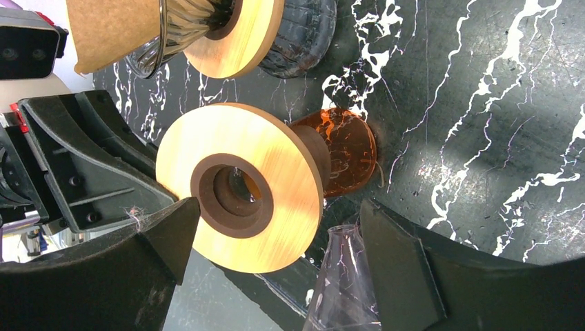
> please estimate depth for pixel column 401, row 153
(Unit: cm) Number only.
27.5
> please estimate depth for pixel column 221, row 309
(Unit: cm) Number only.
50.4
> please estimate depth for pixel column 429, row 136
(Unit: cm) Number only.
25.8
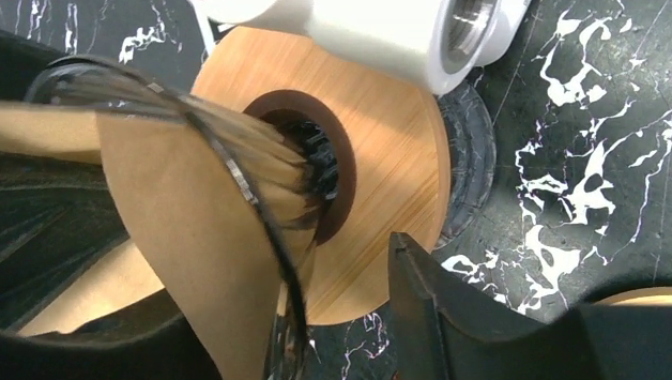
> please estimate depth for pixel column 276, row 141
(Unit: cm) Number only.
16.1
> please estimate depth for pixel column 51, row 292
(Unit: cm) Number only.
14.2
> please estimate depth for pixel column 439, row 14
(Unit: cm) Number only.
8.2
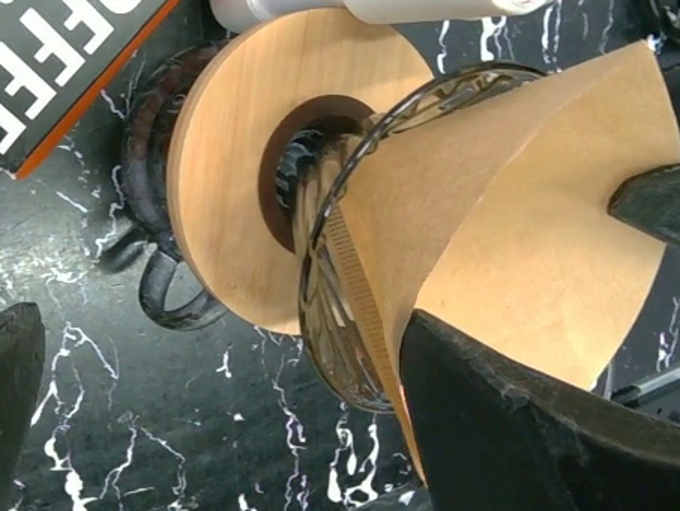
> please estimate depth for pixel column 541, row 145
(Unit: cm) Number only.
17.8
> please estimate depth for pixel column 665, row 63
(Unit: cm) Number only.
52.6
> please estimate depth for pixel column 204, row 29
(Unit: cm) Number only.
30.8
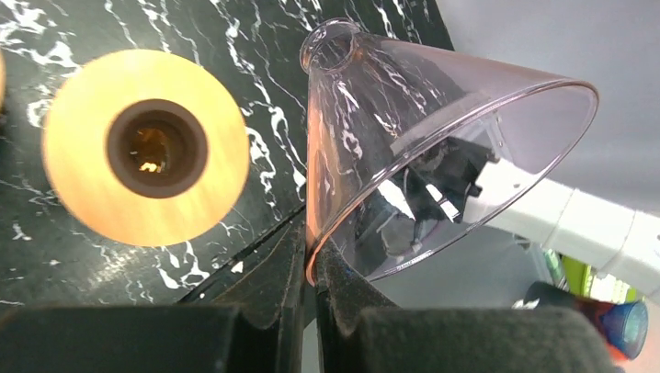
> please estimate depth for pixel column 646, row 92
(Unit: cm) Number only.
52.7
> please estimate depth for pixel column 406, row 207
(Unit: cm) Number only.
19.0
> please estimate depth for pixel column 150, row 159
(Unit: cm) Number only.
24.6
